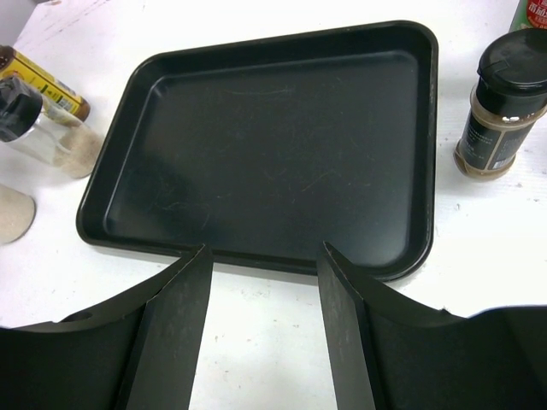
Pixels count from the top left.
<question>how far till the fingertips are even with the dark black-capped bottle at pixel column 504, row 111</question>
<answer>Around 0.077 metres.</answer>
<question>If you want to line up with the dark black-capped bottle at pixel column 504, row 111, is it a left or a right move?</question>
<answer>Right.</answer>
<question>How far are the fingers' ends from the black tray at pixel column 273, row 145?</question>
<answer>Around 0.197 metres.</answer>
